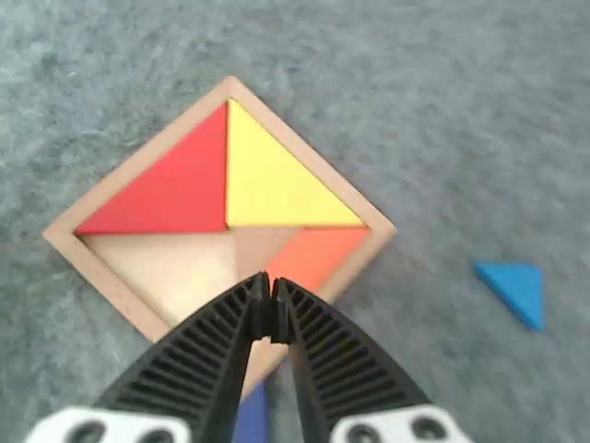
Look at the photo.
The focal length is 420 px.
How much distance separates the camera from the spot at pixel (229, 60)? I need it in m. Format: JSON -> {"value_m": 0.233}
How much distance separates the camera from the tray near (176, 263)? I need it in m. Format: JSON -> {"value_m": 0.205}
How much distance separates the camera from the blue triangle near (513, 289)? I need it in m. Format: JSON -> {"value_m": 0.215}
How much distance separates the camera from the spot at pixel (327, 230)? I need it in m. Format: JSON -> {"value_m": 0.209}
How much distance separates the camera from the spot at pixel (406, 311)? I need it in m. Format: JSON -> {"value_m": 0.215}
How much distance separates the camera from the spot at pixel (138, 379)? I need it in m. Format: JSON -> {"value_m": 0.084}
